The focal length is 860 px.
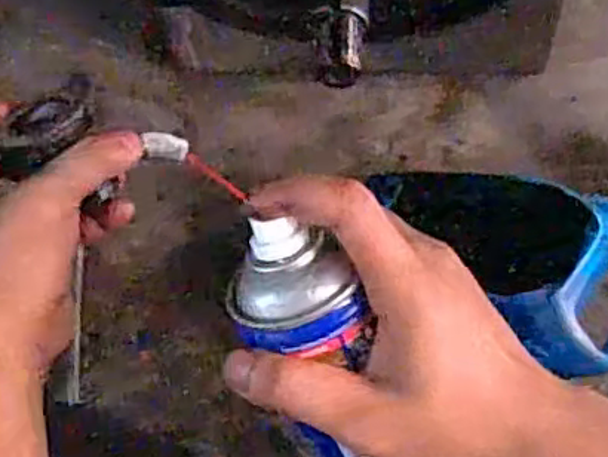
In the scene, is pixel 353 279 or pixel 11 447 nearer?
pixel 353 279

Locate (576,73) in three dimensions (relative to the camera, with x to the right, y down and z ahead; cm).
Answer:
(34.0, -19.3, 105.4)

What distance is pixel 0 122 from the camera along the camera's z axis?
1.458 ft

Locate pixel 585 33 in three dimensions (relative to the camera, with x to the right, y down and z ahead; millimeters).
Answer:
(348, -241, 1047)

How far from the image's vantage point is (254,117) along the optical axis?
3.266 feet

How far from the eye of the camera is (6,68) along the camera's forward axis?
1119 mm

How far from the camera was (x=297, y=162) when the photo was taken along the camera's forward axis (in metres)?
0.992

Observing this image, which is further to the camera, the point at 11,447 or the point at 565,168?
the point at 565,168

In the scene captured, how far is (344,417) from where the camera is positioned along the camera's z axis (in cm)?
32.2

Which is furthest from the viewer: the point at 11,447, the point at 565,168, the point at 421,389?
the point at 565,168

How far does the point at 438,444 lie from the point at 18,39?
3.179 feet

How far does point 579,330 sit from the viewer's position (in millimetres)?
801

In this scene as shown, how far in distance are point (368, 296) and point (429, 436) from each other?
58 millimetres

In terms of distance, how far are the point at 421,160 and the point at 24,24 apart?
1.787ft

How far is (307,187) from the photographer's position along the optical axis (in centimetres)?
32.1

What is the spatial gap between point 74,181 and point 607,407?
0.254m

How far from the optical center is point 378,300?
1.065 feet

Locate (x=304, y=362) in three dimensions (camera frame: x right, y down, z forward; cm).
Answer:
(0.1, 5.1, 32.7)

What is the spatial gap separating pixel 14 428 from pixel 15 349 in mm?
33

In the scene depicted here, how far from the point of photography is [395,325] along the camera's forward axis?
12.65 inches

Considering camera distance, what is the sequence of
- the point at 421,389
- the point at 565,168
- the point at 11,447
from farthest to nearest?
the point at 565,168 → the point at 11,447 → the point at 421,389

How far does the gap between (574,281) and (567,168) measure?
179 mm

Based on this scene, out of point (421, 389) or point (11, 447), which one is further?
point (11, 447)
